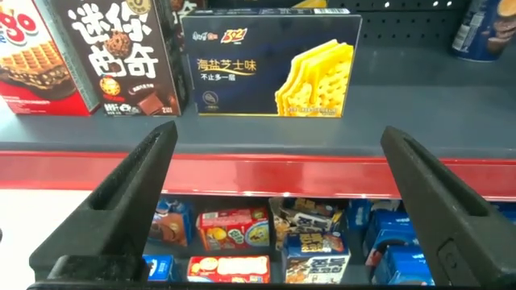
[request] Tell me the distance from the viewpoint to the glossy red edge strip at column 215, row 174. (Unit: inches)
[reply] Estimated at 9.9 in.
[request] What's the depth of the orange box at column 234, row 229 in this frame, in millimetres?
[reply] Depth: 569 mm.
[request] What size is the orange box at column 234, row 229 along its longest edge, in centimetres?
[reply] Estimated 14.7 cm.
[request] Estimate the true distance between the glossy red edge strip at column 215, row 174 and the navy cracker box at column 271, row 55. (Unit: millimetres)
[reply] Just about 124 mm.
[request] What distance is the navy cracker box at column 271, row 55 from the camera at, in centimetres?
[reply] Looks like 24.9 cm.
